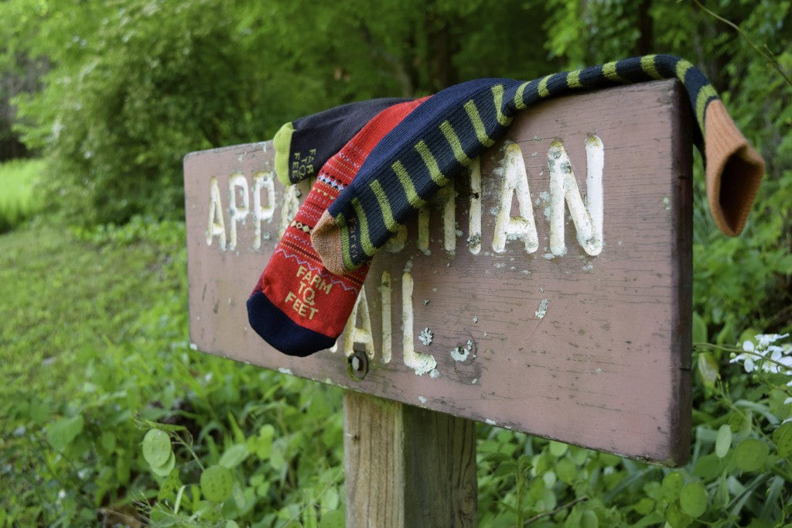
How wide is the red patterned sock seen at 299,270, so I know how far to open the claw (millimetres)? 78
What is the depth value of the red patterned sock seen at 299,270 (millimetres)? 833
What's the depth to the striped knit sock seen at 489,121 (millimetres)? 751
